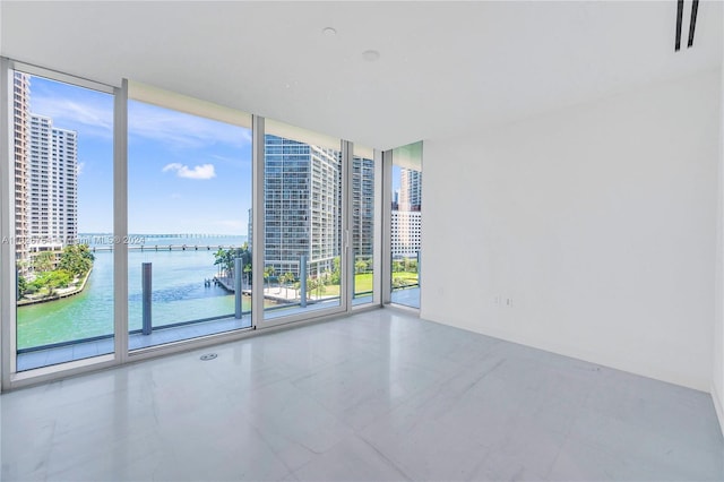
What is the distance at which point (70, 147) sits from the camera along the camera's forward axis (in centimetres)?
275

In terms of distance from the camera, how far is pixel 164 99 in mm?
3217

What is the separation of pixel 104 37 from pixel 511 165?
4.05 m

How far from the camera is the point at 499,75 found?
2619 mm

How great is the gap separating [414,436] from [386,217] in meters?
3.77

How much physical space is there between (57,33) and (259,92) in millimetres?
1443

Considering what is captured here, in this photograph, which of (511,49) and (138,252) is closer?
(511,49)

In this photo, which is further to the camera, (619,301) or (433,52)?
(619,301)

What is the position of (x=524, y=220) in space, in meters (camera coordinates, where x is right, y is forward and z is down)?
(1.93, 3.54, -0.25)

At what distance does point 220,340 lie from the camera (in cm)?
348

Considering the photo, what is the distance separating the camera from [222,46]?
228 cm

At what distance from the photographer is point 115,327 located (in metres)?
2.88

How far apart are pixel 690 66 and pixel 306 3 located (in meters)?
3.09

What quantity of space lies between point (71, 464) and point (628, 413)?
3.54 m

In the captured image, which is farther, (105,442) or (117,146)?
(117,146)

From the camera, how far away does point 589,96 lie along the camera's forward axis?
297 centimetres

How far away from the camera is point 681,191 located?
8.50ft

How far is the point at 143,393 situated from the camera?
2367mm

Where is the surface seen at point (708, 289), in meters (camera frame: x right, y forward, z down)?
(2.87, 2.47, 0.40)

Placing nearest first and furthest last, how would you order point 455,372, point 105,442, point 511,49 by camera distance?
1. point 105,442
2. point 511,49
3. point 455,372

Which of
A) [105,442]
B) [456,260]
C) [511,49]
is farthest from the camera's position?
[456,260]

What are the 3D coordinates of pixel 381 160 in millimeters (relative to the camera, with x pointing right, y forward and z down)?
(350, 5277, -1430)

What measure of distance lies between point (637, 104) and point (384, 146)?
3.03 meters
